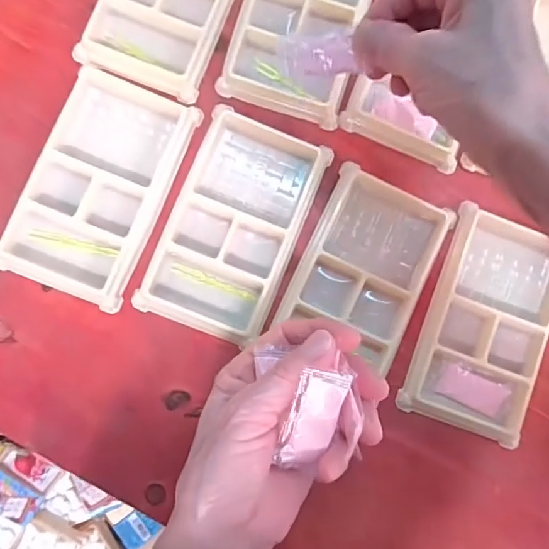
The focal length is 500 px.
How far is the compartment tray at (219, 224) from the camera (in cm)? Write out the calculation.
Opposite edges: (273, 128), (191, 328)
Physical size ≈ 13.3 cm
Apparent size = √((273 − 191)² + (328 − 128)²) = 216 px
Depth = focal length × physical size ÷ apparent size = 500 × 13.3 ÷ 216 = 30.8 cm
